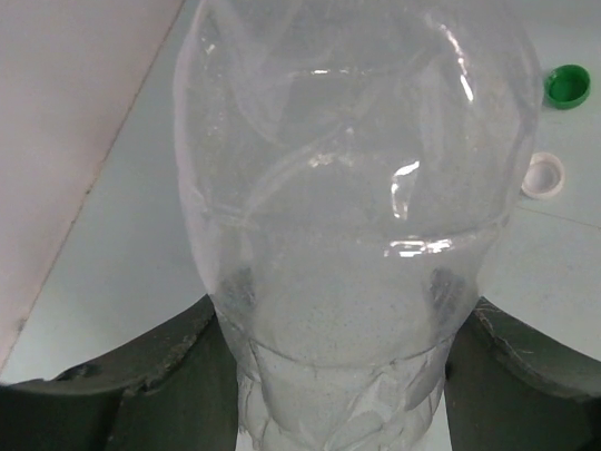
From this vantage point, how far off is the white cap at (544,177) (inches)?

13.1 in from the camera.

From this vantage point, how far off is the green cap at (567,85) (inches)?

13.4 in from the camera.

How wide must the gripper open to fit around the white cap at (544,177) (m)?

roughly 0.026 m

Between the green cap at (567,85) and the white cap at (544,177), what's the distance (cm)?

Roughly 7.0 cm.

